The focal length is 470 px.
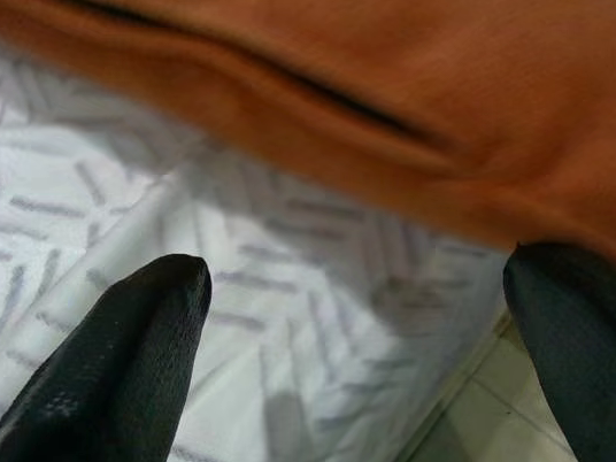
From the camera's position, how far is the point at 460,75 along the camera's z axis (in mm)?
93

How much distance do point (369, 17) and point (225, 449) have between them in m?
0.125

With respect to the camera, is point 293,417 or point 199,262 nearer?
point 199,262

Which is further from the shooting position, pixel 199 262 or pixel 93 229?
pixel 93 229

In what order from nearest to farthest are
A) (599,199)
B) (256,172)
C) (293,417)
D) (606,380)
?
1. (606,380)
2. (599,199)
3. (293,417)
4. (256,172)

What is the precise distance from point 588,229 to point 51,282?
160mm

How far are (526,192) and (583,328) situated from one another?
3.2cm

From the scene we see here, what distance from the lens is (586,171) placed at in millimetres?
92

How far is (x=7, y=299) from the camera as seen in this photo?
0.505 feet

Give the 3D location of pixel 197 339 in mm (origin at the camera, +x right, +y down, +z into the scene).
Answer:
(-24, 23, 100)

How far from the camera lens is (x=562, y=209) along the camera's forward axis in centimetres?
9.3

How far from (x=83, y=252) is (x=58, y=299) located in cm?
1.9

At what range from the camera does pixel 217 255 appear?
17.1cm

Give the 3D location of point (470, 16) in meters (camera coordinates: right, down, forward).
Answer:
(0.034, -0.045, 0.094)

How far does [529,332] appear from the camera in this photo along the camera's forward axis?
0.091 meters

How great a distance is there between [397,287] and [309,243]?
3.7 centimetres

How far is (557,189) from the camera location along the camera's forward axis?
0.093 m

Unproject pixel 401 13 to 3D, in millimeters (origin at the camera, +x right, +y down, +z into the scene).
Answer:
(20, -46, 96)

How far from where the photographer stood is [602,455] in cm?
6.8

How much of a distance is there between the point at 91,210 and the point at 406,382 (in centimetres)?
13.2

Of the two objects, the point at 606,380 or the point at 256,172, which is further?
the point at 256,172

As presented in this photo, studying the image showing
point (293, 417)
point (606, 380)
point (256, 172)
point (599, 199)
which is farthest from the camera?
point (256, 172)

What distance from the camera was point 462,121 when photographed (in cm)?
9.3
